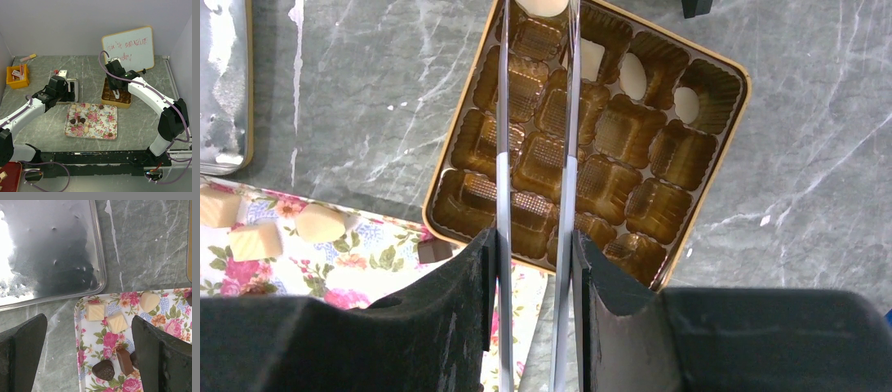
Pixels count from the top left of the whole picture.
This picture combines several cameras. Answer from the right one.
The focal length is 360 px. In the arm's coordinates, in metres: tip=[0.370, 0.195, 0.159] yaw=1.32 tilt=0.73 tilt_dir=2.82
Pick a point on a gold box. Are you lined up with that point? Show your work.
Gold box: at (680, 152)
Spot straight below the gripper: (535, 195)
Gap right in the image ≈ 0.104 m
Gap up in the image ≈ 0.034 m
Image right, in the arm's axes = (cos(yaw), sin(yaw)) = (cos(1.32), sin(1.32)) = (0.248, 0.969)
Image up, in the arm's axes = (-sin(yaw), cos(yaw)) = (-0.969, 0.248)
Move = gap right · image right + gap up · image up = 0.104 · (0.248, 0.969) + 0.034 · (-0.969, 0.248) = (-0.007, 0.109) m
Goal = tip + move = (0.370, 0.195) + (-0.007, 0.109) = (0.363, 0.304) m
Distance to move = √((-0.007)² + 0.109²) = 0.109 m
Lined up (within 0.02 m)? 0.109 ≥ 0.02, so no
